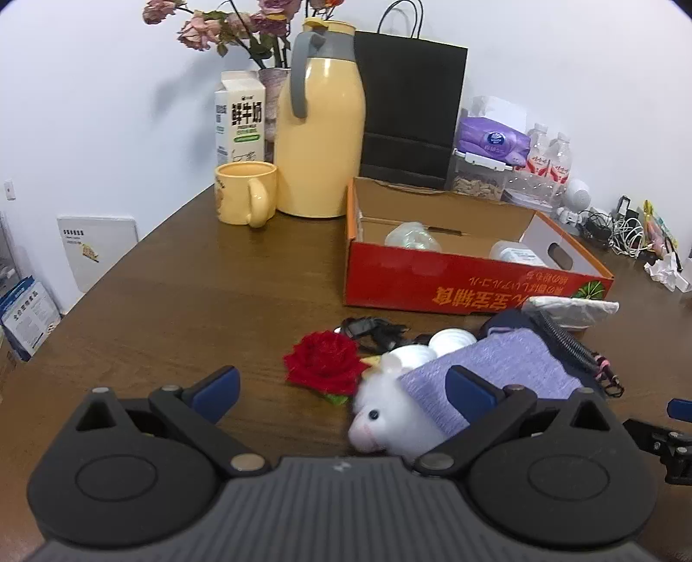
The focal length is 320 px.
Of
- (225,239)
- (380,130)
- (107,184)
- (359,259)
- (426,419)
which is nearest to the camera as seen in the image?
(426,419)

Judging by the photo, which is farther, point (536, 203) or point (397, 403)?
point (536, 203)

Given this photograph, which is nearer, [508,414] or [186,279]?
[508,414]

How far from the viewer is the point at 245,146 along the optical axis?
1.692 ft

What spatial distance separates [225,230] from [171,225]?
0.096m

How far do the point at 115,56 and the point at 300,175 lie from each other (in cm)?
72.4

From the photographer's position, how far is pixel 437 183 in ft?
1.901

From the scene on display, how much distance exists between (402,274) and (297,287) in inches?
4.51

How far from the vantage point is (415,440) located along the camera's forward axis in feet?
0.550

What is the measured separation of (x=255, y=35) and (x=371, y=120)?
28.5 cm

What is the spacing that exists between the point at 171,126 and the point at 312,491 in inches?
33.88

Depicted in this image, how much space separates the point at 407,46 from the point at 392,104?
0.392ft

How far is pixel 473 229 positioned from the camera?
50.1 cm

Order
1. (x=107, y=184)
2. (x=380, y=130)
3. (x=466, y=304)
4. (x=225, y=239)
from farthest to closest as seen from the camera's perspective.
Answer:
(x=107, y=184)
(x=380, y=130)
(x=225, y=239)
(x=466, y=304)

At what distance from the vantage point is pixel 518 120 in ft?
1.675

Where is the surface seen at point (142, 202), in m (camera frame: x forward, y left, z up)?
(0.773, 0.574, 0.247)

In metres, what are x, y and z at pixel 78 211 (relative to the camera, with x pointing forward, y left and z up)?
(0.798, 0.903, 0.264)

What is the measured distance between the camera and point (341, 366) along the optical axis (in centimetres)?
22.2

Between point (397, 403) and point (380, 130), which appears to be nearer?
point (397, 403)

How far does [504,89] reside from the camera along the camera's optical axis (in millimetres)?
544

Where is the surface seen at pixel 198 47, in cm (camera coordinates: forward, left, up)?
(37.0, 23.2, 38.6)

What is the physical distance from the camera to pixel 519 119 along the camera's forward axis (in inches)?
20.11

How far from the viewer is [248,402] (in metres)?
0.219
